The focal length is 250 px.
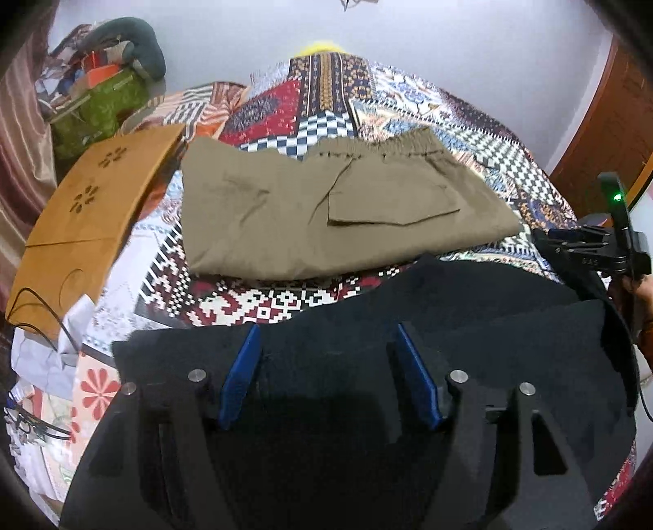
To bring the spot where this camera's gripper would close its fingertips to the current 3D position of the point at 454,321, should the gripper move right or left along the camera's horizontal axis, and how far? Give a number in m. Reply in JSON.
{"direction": "right", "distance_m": 0.079}

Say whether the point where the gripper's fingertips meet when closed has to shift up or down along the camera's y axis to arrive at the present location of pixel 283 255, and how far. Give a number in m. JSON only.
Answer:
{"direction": "up", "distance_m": 0.041}

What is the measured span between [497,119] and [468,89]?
1.213ft

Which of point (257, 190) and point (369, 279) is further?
point (257, 190)

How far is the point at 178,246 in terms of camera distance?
0.191m

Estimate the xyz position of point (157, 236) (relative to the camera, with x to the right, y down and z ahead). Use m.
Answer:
(-0.152, -0.025, 0.186)

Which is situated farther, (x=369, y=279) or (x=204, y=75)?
(x=204, y=75)

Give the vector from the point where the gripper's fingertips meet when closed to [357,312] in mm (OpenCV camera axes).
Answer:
(19, -4, 24)

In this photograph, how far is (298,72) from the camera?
0.426m

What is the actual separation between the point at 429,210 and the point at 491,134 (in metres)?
0.453

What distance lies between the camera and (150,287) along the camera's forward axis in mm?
162

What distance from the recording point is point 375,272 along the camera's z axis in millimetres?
195

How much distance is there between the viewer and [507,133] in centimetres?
44.5

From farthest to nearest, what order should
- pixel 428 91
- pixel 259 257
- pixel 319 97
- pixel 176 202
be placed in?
pixel 428 91 → pixel 319 97 → pixel 176 202 → pixel 259 257

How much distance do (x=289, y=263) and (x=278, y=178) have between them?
0.101m

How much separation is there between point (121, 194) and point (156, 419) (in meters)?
0.430

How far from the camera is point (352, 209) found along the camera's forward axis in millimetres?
210

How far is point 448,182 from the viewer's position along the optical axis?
231mm

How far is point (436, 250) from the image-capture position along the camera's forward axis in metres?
0.186

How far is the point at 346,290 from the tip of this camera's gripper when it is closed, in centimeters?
6.7

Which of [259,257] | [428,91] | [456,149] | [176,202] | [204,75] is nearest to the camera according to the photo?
[259,257]

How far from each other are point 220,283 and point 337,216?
11.3cm

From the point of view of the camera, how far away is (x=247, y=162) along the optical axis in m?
0.247

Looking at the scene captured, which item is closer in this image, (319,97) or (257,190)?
(257,190)

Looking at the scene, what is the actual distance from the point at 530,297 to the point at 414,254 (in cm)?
10.1

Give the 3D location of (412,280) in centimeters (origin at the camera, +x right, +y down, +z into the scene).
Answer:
(5.8, 1.1, 16.5)

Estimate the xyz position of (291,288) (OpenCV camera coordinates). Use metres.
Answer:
(-0.030, 0.020, 0.203)
